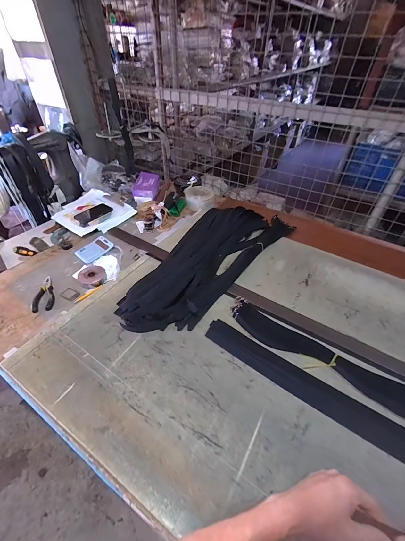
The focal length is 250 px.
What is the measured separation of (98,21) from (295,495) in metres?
2.090

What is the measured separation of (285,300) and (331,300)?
0.164 meters

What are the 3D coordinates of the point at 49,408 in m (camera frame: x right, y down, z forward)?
(-0.365, 0.328, 0.584)

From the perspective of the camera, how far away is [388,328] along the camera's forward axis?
2.506 ft

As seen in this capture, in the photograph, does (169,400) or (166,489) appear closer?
(166,489)

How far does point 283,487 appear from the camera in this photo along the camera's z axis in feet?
1.638

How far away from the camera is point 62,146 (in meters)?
1.309

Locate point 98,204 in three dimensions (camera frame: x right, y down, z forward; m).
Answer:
(-0.513, -0.328, 1.217)

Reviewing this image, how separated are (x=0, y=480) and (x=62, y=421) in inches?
38.48

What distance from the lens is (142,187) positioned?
4.265 feet

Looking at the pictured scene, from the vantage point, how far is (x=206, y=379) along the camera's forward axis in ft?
2.121

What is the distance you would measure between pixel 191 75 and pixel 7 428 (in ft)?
7.306

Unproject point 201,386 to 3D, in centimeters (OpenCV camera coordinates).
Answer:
(-0.3, 29.7, 63.2)

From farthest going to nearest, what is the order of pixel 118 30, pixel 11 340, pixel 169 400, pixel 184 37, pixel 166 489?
pixel 118 30
pixel 184 37
pixel 11 340
pixel 169 400
pixel 166 489

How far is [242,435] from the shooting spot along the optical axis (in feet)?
1.826

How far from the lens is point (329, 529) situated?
322 millimetres

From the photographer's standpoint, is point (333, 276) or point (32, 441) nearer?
point (333, 276)

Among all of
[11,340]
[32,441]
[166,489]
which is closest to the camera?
[166,489]

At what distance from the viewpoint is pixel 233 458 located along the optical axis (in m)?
0.526

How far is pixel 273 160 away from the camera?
3.974ft

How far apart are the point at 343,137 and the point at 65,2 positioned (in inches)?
57.82

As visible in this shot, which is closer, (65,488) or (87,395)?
(87,395)

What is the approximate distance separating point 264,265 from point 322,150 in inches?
22.93
